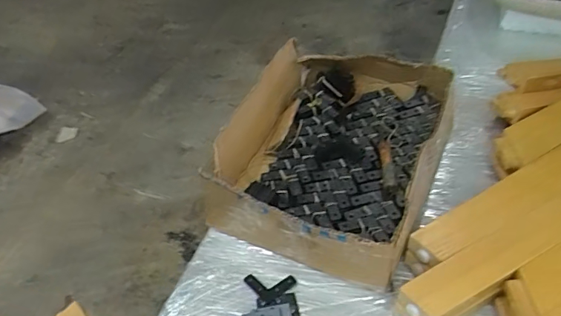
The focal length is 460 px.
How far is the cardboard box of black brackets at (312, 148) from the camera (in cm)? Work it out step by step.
Opposite edges: (377, 55), (296, 261)
Physical span ≈ 31.7 cm
Span in the image = sqrt((377 - 296)^2 + (261 - 55)^2) = 221 px
Distance = focal length * physical span / span in the image = 460 * 31.7 / 221 = 66.0 cm
